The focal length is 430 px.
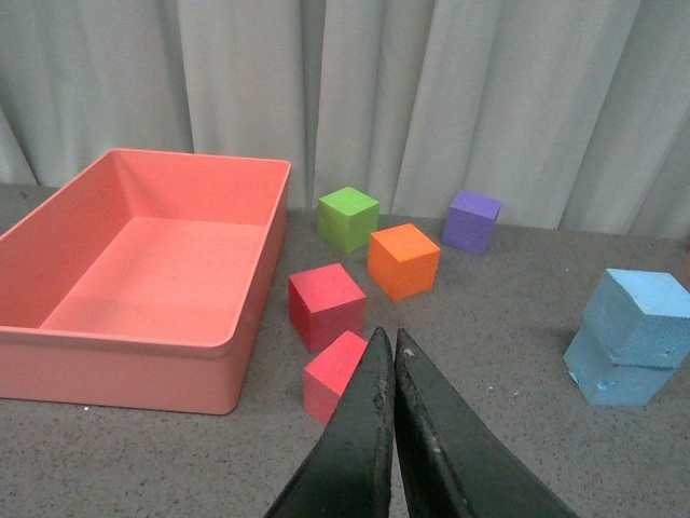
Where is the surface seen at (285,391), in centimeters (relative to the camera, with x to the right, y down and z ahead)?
(-5.5, 11.6, 39.7)

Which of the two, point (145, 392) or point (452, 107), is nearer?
point (145, 392)

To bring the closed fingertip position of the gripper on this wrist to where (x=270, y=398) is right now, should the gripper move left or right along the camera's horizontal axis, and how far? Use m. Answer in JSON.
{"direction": "left", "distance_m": 0.078}

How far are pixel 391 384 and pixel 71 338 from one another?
30.6 centimetres

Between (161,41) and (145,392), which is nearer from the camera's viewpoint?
(145,392)

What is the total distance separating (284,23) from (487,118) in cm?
29.7

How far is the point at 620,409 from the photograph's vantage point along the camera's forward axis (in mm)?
403

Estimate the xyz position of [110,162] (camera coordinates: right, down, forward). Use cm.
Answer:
(-30.2, -13.3, 55.2)

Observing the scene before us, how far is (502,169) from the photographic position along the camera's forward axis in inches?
24.82

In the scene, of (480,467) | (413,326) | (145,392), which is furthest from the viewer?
(413,326)

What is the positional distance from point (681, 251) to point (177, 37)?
79.4cm

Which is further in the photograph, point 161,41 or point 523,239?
point 523,239

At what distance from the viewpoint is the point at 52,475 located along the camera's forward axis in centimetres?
32.2

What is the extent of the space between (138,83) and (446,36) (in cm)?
40.9

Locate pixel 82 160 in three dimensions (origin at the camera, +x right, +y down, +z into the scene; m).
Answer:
(-0.410, -0.164, 0.667)

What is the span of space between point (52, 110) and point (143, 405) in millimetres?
507

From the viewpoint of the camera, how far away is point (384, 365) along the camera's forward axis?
0.083 metres

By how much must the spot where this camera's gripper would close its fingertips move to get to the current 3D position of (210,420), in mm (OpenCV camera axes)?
(-125, 114, 265)

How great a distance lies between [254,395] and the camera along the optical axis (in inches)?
15.42

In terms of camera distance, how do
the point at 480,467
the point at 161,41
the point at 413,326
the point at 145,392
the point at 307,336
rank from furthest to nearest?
the point at 161,41 > the point at 413,326 > the point at 307,336 > the point at 145,392 > the point at 480,467

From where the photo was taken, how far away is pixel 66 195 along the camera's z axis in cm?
46.7

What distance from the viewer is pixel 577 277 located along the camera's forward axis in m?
0.578

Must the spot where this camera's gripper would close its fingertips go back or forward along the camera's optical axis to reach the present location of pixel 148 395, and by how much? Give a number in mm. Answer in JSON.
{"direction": "forward", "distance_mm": 250}

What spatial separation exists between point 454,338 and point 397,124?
0.314m

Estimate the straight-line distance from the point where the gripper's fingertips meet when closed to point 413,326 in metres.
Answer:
0.387

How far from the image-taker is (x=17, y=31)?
1.867 ft

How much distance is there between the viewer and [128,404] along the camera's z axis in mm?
364
